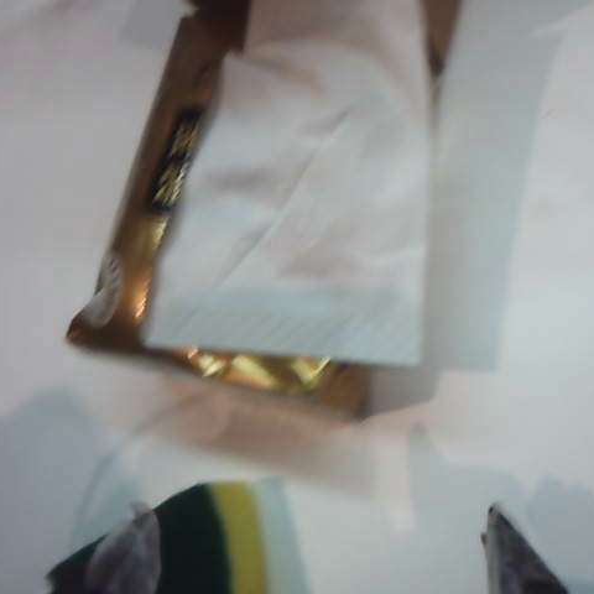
The gap between the jaw tips and the tissue pack at column 297, row 197 is about 10.3 centimeters.
Measured along the approach axis, the fingertips are short of the sponge at column 208, row 545 by 5.1 centimeters.
The left/right gap between the gripper fingers and the sponge at column 208, row 545 measures 4.7 centimeters left.
On the wrist cam picture, the sponge at column 208, row 545 is away from where the fingers aim, vertically, by 8.3 centimeters down.
